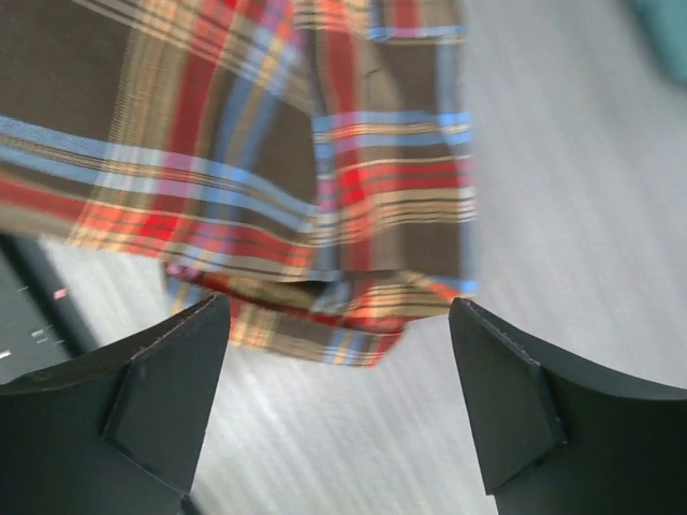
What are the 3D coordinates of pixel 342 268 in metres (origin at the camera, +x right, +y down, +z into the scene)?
(-0.001, 0.008, 0.272)

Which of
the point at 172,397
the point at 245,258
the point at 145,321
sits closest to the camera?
the point at 172,397

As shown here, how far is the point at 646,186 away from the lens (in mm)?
356

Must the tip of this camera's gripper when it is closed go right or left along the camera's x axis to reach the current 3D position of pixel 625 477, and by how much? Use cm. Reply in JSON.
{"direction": "right", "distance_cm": 4.4}

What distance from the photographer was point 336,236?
26.5 cm

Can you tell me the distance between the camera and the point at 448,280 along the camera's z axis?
29.8 cm

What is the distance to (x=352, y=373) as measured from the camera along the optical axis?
33.0cm

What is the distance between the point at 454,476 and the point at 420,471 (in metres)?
0.030

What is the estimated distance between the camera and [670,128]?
356 mm

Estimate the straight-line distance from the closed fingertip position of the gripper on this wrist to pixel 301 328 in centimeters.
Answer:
15.1

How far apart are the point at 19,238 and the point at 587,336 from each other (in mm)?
450

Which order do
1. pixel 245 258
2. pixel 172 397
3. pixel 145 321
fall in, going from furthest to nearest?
pixel 145 321 → pixel 245 258 → pixel 172 397

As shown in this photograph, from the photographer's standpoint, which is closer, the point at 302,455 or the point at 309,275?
the point at 309,275

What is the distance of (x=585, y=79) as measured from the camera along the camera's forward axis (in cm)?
34.4

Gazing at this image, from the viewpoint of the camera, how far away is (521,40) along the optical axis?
0.334 m

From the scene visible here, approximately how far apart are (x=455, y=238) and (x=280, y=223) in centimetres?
12.2

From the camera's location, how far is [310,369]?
326 millimetres

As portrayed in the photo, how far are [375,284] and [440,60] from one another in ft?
0.510

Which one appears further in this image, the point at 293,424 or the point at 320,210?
the point at 293,424

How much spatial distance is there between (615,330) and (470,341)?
306mm

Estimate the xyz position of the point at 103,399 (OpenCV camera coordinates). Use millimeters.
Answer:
(-43, 25, 74)

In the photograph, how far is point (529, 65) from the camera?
0.336 meters

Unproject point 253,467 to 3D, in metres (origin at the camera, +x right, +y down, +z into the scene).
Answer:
(-0.071, 0.163, 0.324)

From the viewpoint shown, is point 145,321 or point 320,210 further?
point 145,321

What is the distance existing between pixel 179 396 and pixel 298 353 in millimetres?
195

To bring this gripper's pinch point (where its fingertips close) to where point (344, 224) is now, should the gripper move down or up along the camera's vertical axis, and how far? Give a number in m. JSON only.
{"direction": "up", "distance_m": 0.038}

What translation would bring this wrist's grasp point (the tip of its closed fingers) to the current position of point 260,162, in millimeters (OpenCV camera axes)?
(-45, -71, 85)
